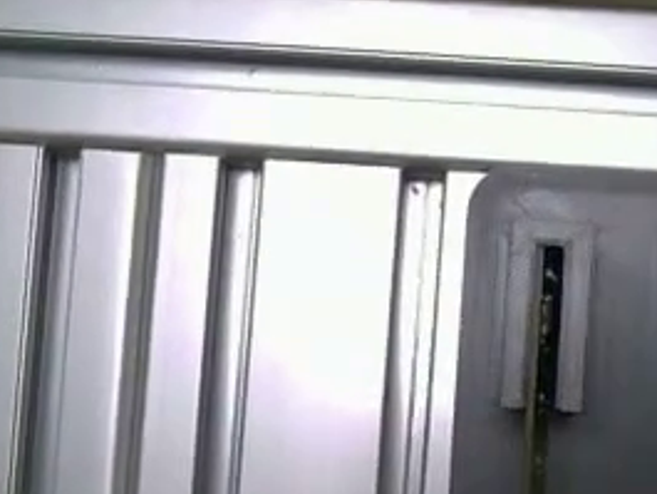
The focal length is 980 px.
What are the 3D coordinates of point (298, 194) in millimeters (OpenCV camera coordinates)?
(-6, -11, 214)

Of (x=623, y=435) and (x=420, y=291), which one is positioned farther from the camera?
(x=420, y=291)

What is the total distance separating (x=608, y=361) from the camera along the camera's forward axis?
0.19 meters

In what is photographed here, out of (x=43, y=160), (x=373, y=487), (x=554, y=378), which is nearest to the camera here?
(x=554, y=378)

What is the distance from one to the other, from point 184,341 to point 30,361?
3.4 centimetres

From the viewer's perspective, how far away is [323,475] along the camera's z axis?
0.20 meters

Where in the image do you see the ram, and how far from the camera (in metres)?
(544, 338), 0.174 metres

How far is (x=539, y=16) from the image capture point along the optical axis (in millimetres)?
208

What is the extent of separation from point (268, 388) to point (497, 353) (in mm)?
50

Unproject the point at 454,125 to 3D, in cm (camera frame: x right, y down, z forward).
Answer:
(2.7, -2.6, 20.9)

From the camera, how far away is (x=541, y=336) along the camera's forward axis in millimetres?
174

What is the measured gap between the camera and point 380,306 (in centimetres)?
20.8

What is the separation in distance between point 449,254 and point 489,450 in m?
0.04

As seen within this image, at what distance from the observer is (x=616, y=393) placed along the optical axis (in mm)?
190

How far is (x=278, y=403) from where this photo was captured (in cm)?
20.8

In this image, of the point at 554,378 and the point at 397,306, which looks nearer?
the point at 554,378

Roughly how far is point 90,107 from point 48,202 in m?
0.02

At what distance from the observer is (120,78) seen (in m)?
0.23
